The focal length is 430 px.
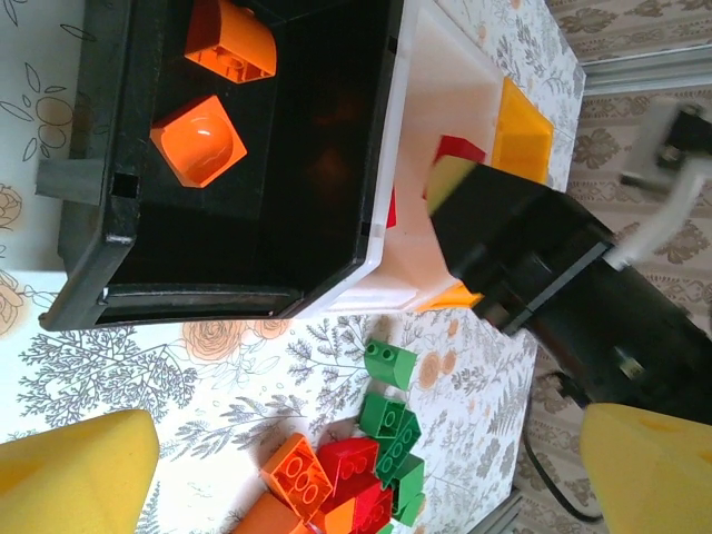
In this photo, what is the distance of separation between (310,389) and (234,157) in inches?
7.01

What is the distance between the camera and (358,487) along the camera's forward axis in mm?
334

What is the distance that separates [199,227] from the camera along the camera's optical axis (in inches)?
8.91

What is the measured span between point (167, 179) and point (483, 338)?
1.414 ft

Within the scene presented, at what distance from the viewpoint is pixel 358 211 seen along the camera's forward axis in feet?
0.676

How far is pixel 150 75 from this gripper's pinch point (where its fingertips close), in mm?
115

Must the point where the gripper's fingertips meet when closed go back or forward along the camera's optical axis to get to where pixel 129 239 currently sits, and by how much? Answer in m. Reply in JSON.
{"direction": "forward", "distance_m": 0.035}

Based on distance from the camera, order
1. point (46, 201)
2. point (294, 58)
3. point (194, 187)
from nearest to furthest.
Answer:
point (46, 201) < point (194, 187) < point (294, 58)

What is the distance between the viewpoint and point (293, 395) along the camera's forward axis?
30.2cm

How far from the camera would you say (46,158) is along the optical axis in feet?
0.572

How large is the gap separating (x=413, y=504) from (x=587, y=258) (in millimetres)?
311

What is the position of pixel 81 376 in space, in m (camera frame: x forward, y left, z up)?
(0.197, 0.128, -0.050)

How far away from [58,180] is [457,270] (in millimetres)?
169

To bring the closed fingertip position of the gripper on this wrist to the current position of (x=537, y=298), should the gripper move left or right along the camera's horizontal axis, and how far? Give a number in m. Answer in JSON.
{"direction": "right", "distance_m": 0.076}

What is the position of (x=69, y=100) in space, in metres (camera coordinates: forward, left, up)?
(0.177, 0.120, 0.069)

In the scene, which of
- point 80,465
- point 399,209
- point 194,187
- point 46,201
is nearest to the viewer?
point 80,465

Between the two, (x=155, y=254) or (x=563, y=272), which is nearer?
(x=563, y=272)

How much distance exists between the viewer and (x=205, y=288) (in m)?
0.190

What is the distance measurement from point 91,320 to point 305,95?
152mm

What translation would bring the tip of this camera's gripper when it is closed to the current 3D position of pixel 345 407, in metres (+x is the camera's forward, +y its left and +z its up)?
(0.254, 0.013, -0.078)

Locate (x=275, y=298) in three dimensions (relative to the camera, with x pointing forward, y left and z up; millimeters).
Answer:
(220, 43, -16)

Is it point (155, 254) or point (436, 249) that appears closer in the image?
point (155, 254)

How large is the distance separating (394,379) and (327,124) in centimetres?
20.8

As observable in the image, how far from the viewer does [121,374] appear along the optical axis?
21.1 cm

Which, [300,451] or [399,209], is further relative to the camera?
[399,209]

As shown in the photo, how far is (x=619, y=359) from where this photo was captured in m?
0.179

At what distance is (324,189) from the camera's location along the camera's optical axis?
221 mm
